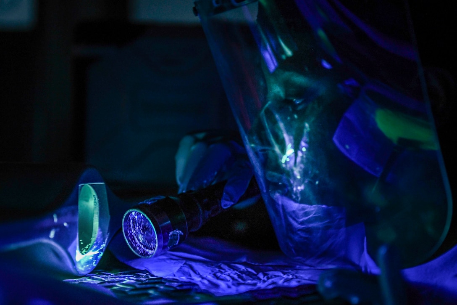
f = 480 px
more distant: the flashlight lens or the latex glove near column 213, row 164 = the latex glove
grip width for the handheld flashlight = 5.1 centimetres
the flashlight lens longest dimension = 5.4 centimetres
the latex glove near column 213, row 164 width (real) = 11.0 centimetres
